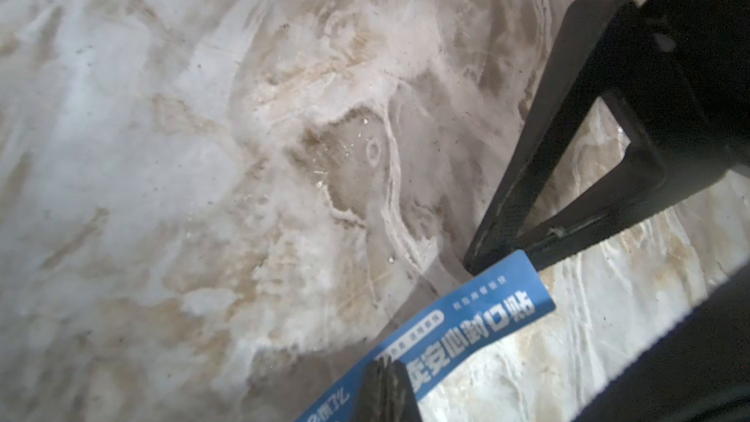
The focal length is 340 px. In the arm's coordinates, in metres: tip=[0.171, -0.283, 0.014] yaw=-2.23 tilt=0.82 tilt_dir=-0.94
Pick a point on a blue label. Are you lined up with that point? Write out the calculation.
Blue label: at (503, 300)
Going straight down, the gripper lands at: (382, 373)
Gap right in the picture ≈ 0.028 m
Gap up in the picture ≈ 0.019 m
Picture right, in the arm's axes = (cos(yaw), sin(yaw)) = (cos(-2.23), sin(-2.23)) = (-0.612, -0.790)
Picture up, in the arm's axes = (-sin(yaw), cos(yaw)) = (0.790, -0.612)
Move = gap right × picture right + gap up × picture up = 0.028 × (-0.612, -0.790) + 0.019 × (0.790, -0.612) = (-0.002, -0.034) m
Target = tip + move = (0.171, -0.283) + (-0.002, -0.034) = (0.169, -0.317) m
Distance to move = √((-0.002)² + (-0.034)²) = 0.034 m
Lined up (within 0.02 m)? 0.034 ≥ 0.02, so no
